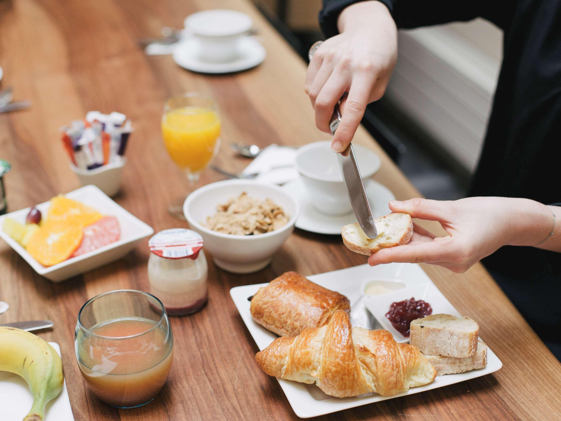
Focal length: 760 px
the white saucer at 339,221/the white bowl at 239,245 closer to camera - The white bowl.
the croissant at 348,360/the blurred cup and saucer at 332,188 closer to camera - The croissant.
the glass of orange juice at 191,136/the butter knife at 352,174 closer to camera - The butter knife.
the croissant at 348,360 maximum length - 6.5 in.
